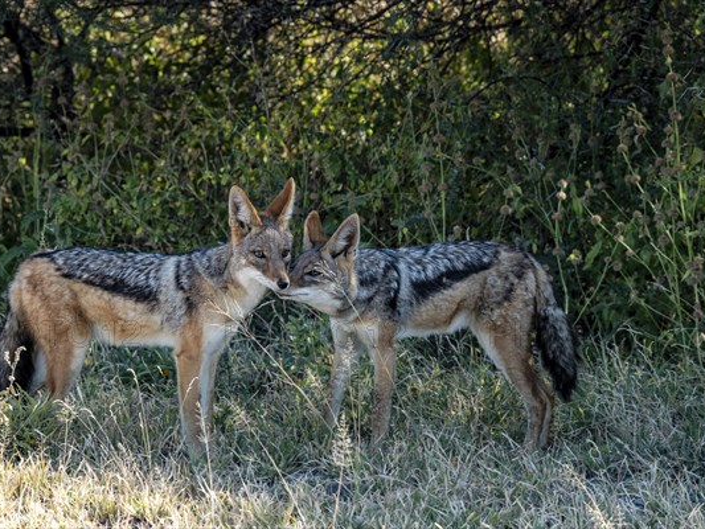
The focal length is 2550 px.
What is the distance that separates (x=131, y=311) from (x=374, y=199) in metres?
3.57

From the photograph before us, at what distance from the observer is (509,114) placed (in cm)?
1742

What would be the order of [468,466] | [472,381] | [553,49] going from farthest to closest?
1. [553,49]
2. [472,381]
3. [468,466]

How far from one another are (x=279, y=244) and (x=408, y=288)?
85cm

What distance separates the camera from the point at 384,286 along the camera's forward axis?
14148 mm

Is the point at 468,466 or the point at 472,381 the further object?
the point at 472,381

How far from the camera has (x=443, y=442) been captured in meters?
13.2

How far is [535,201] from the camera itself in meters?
16.4

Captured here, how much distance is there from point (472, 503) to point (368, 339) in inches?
107

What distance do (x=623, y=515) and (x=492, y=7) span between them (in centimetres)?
820

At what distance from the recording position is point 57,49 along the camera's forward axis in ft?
65.2

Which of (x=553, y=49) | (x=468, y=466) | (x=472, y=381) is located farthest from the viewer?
(x=553, y=49)

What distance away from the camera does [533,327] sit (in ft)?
46.8

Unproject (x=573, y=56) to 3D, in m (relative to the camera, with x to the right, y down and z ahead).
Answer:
(1.56, -1.47, 17.97)

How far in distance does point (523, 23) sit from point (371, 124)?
131cm

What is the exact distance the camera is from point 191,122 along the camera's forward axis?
1895 cm

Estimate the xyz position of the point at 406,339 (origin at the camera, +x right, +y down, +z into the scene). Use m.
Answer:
(0.35, 0.48, 16.47)

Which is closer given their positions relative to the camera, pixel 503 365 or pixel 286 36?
pixel 503 365

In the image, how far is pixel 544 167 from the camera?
16.5m

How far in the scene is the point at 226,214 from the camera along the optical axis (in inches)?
710

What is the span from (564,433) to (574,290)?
3.12 m

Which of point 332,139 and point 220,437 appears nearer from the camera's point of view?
point 220,437

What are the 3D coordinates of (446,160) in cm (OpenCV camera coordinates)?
(64, -70, 1728)
